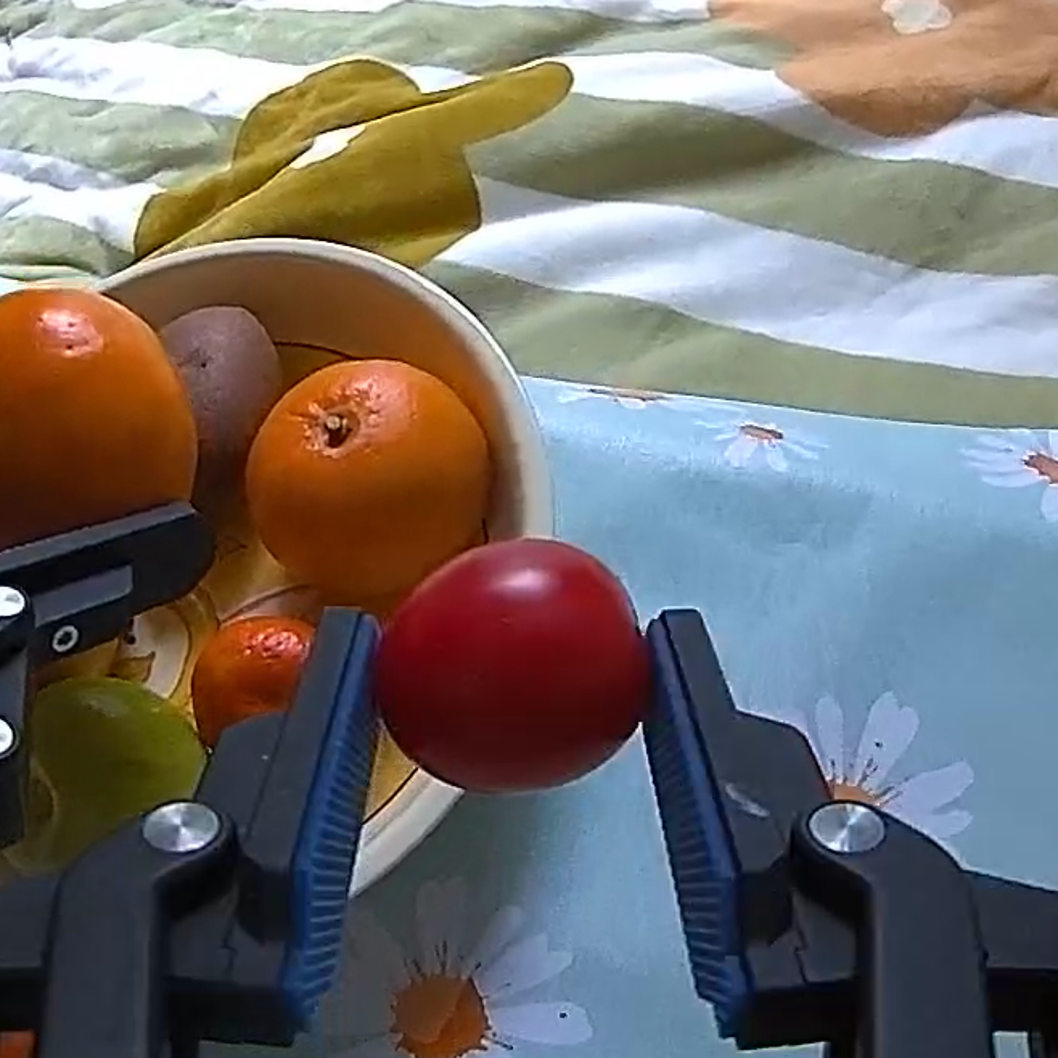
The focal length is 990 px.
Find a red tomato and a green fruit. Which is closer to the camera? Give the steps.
Red tomato: pixel (513, 669), depth ≈ 10.8 cm
Green fruit: pixel (111, 750), depth ≈ 18.1 cm
Comparison: 10.8 < 18.1
Closer to the camera: red tomato
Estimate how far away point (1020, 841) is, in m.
0.181
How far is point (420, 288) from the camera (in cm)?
25.7
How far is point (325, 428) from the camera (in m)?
0.217
